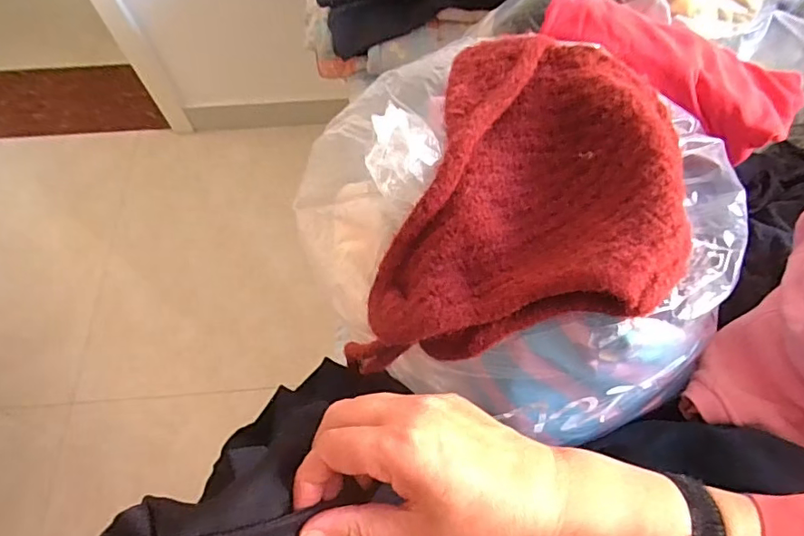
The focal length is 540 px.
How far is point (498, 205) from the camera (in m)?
0.37
